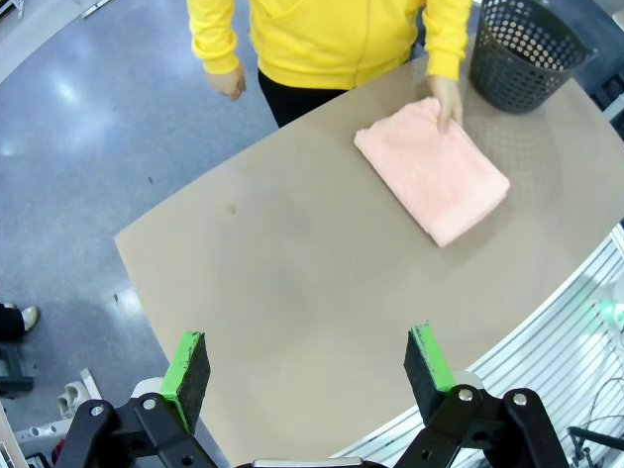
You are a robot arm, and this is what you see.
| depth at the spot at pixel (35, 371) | 149.8cm |
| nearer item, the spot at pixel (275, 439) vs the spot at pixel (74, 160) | the spot at pixel (275, 439) |
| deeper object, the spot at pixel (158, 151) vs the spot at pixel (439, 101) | the spot at pixel (158, 151) |
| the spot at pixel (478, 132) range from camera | 70.5cm |
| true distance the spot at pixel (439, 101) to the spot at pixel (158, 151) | 154.8cm |
